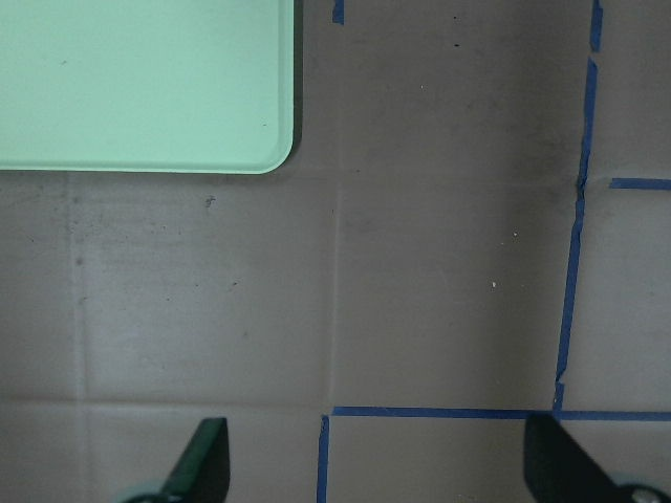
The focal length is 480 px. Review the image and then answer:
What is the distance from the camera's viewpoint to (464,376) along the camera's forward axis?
1.622 feet

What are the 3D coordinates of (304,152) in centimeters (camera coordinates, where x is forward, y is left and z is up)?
(45.6, 3.5, 9.0)

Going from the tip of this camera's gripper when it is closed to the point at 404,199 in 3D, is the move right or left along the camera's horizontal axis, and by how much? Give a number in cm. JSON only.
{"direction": "right", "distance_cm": 4.9}

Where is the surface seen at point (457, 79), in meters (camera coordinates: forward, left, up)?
(0.449, -0.107, 0.157)

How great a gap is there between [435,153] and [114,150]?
300 mm

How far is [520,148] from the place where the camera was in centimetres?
46.1

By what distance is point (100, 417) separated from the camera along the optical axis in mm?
493

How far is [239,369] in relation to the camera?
488 mm

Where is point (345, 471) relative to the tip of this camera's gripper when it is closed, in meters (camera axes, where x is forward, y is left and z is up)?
(0.348, 0.007, -0.174)

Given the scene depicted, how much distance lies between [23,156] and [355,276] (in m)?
0.33

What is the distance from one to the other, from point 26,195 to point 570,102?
0.52 metres

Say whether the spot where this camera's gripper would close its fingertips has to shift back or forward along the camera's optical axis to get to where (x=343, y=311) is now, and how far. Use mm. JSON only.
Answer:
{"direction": "forward", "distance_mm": 321}

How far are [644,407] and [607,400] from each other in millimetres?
41

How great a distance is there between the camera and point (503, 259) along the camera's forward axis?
0.48m

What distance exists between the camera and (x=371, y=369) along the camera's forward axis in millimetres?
491

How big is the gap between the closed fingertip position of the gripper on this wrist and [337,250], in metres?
0.32

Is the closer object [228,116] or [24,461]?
[228,116]

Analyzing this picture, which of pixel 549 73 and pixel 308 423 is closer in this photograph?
pixel 549 73

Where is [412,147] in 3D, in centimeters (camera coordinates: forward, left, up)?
(45.8, -6.7, 9.5)

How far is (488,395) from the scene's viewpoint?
1.635 feet

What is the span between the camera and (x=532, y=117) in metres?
0.46

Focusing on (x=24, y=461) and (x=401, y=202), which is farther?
(x=24, y=461)

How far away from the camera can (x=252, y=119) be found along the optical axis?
44.9cm

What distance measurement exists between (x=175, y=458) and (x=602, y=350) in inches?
17.84

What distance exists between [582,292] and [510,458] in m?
0.19
